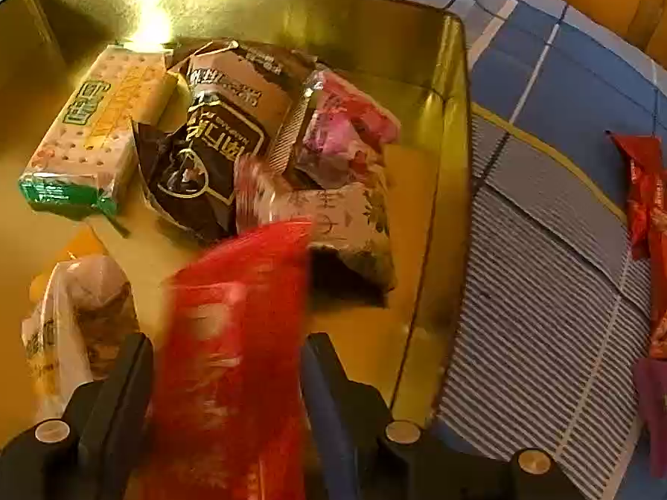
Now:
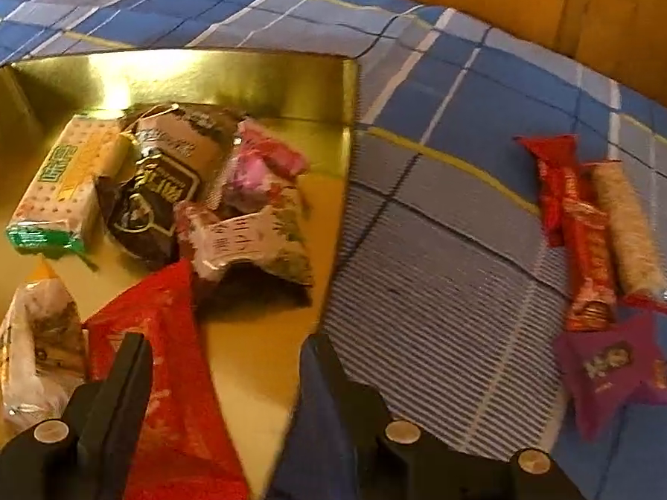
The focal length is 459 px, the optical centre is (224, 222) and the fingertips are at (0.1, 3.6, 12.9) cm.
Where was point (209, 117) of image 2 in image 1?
[275, 60]
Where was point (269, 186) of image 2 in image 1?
[353, 154]
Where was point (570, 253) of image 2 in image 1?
[655, 270]
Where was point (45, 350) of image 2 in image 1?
[95, 349]
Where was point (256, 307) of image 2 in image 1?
[321, 301]
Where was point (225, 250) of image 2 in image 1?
[303, 232]
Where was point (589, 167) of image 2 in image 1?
out of view
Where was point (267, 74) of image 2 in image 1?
[341, 16]
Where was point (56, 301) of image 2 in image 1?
[109, 285]
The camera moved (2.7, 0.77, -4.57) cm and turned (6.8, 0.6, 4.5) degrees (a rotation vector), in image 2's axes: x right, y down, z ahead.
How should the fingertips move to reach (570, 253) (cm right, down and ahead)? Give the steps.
Same point in image 1: (655, 270)
Lens distortion: too large to triangulate
Estimated depth: about 19.6 cm
Right of the camera: about 18.7 cm
Down from the camera: about 1.7 cm
Offset = (right, down, depth) - fingertips = (18.7, 1.7, 19.6) - (0.1, 3.6, 12.9) = (18.6, -1.9, 6.7) cm
Would closing now pinch that exact spot? no
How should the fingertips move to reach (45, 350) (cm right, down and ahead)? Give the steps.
Same point in image 1: (95, 349)
Lens distortion: significant, but it mostly cancels in the depth
Corrected for the turn = (95, 349) rotated by (-6.8, -0.6, -4.5) degrees = (97, 421)
Disparity in y = 421 - 350 = 71 px
Pixels from centre = 421 - 222 = 199 px
Depth = (focal length * move down - pixels from centre * move ahead) / disparity = (459 * 0.77 - 199 * (-4.57)) / 71 = (353.43 - (-909.43)) / 71 = 1262.86 / 71 = 17.8 cm
Right of the camera: about -7.5 cm
Down from the camera: about 5.4 cm
Offset = (right, down, depth) - fingertips = (-7.5, 5.4, 17.8) - (0.1, 3.6, 12.9) = (-7.6, 1.8, 4.9) cm
Would closing now pinch that exact spot? no
